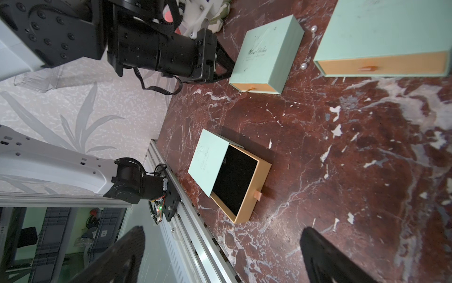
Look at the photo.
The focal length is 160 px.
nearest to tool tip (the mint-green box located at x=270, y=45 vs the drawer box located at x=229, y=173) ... the drawer box
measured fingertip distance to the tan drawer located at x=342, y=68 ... 19.1 cm
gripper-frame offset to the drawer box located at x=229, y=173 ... right: 1.3 cm / down: 7.1 cm / forward: 15.0 cm
